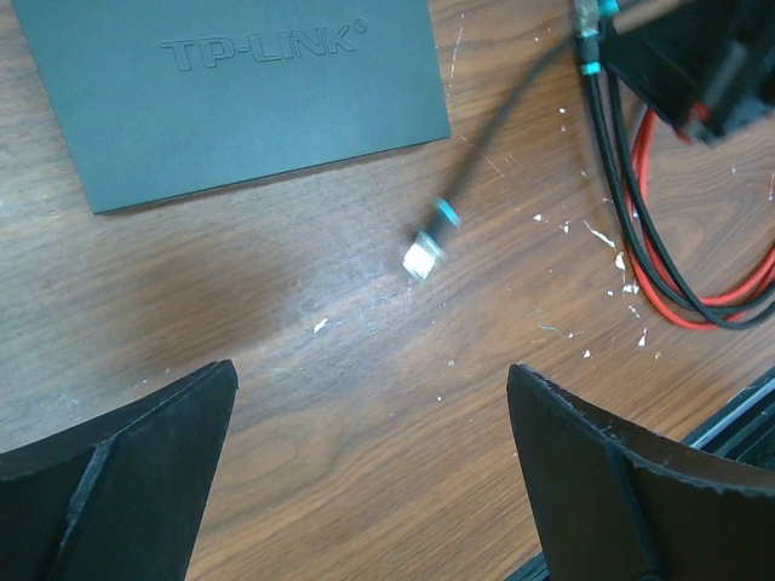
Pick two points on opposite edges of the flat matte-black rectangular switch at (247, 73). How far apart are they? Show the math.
Real size ≈ 15.6 cm
Opposite edges: (53, 107), (433, 41)
Apparent size = √((433 - 53)² + (107 - 41)²) = 386 px
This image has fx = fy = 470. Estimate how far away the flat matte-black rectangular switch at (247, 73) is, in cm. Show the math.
Depth = focal length × real size / apparent size = 470 × 15.6 / 386 = 19.0 cm
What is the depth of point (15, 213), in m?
0.179
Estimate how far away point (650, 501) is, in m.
0.068
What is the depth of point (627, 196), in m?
0.321
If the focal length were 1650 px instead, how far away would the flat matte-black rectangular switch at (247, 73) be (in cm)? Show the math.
Depth = focal length × real size / apparent size = 1650 × 15.6 / 386 = 66.7 cm
